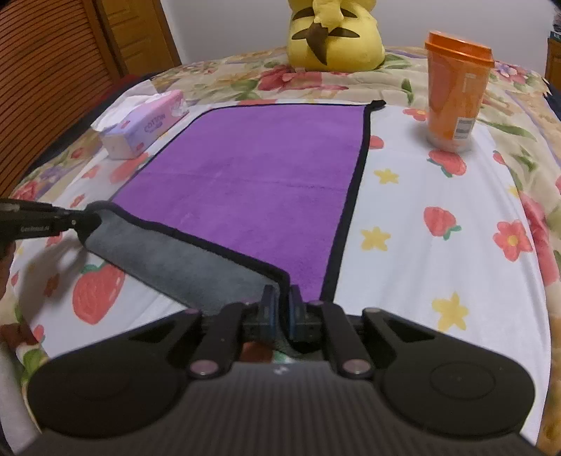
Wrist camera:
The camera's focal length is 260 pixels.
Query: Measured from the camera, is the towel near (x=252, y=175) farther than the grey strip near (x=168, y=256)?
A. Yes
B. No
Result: A. Yes
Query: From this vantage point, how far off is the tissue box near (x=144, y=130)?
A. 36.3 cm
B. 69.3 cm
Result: A. 36.3 cm
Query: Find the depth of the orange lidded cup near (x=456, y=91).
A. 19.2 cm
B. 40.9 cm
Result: A. 19.2 cm
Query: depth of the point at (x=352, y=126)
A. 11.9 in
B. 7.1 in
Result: A. 11.9 in
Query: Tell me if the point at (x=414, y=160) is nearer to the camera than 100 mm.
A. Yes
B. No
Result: B. No
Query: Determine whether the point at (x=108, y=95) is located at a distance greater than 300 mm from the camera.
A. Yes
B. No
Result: A. Yes
